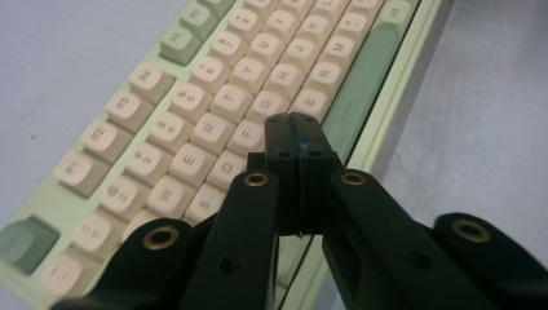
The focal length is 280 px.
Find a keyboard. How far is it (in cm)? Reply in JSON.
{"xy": [250, 60], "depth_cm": 15.0}
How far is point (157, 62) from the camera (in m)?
0.160
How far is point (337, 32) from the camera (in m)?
0.156
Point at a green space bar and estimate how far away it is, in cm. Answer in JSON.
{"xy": [354, 100], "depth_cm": 13.7}
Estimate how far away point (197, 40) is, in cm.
15.9
